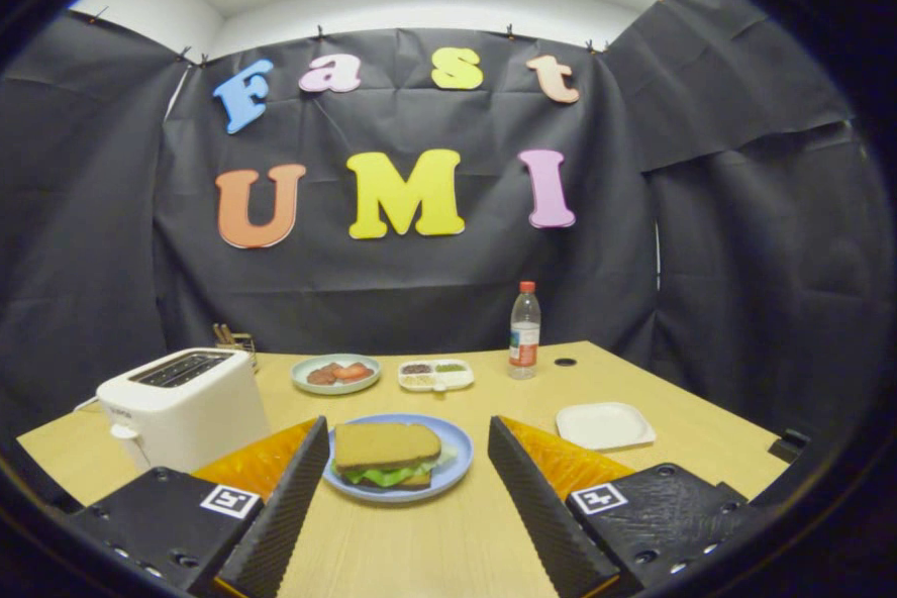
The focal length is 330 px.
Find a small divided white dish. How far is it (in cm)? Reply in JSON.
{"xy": [435, 374], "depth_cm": 67.7}
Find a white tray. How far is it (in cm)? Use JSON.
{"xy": [604, 425], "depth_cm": 37.5}
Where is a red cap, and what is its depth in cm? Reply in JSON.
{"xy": [528, 288], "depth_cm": 64.6}
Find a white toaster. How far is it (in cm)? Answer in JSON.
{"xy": [182, 406], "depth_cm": 21.5}
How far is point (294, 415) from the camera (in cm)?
47.7
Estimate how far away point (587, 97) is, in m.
0.940
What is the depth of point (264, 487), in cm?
7.2
